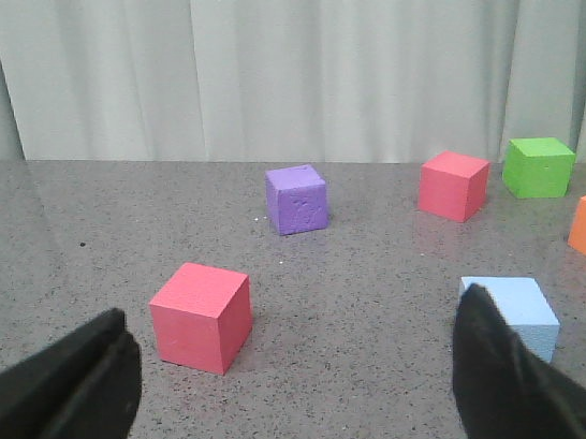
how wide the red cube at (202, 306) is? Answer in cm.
9.2 cm
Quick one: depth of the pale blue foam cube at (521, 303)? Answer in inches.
That's 16.1 in.
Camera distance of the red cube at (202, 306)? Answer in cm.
It's about 40.7 cm away.
